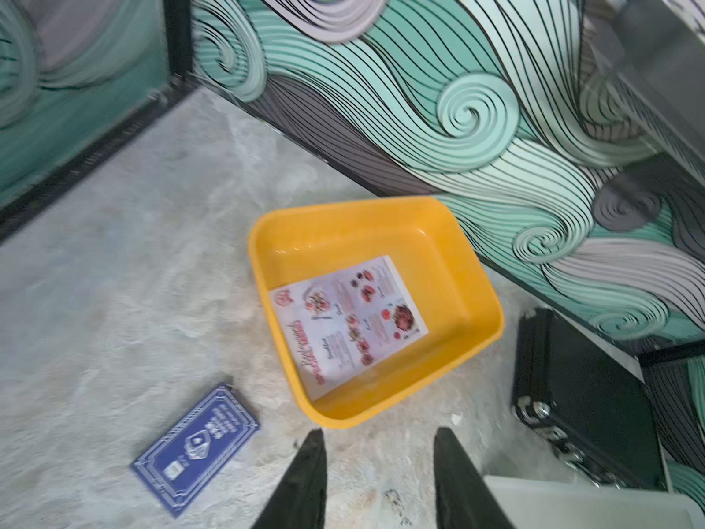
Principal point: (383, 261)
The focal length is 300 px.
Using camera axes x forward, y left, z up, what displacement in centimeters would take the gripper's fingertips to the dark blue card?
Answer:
[18.0, 18.1, -11.5]
